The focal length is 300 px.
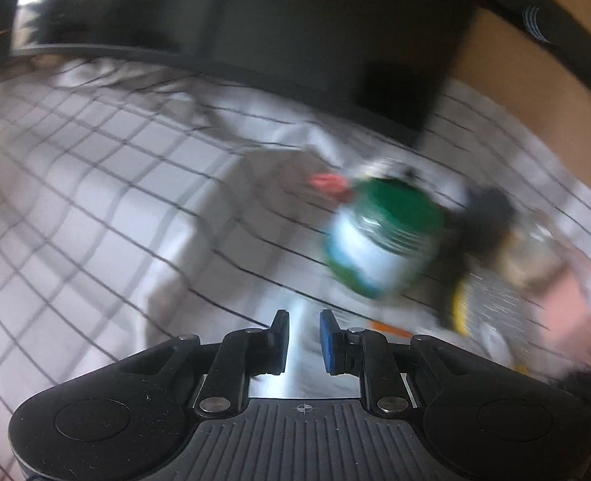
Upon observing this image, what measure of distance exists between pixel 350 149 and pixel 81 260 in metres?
0.314

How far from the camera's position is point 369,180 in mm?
216

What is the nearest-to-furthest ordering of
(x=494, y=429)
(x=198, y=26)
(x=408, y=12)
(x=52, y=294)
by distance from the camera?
(x=494, y=429), (x=52, y=294), (x=408, y=12), (x=198, y=26)

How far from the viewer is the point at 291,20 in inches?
9.34

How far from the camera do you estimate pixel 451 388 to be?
59 millimetres

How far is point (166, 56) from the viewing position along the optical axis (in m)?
0.286

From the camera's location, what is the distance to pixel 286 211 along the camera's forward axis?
29.2cm

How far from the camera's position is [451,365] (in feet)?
0.237

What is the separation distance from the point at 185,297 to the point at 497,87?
0.453 meters

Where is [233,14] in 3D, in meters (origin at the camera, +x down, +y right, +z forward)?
(-0.234, -0.067, 0.243)

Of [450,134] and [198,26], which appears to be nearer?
[198,26]

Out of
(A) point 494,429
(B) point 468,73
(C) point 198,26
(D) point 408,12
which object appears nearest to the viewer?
(A) point 494,429

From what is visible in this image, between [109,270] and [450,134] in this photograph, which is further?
[450,134]

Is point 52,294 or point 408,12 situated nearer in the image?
point 52,294

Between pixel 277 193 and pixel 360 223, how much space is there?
0.117 meters

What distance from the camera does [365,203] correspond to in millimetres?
203

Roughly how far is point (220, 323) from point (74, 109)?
0.943 ft

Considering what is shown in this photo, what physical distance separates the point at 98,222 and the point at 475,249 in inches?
15.49

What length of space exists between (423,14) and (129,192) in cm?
30.1

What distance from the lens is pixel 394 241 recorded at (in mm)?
194

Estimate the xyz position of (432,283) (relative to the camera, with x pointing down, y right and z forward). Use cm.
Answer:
(4.3, 13.7, 27.8)

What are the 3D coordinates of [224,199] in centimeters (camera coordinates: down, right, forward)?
(-3.3, -5.6, 23.3)

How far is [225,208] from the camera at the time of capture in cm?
23.4
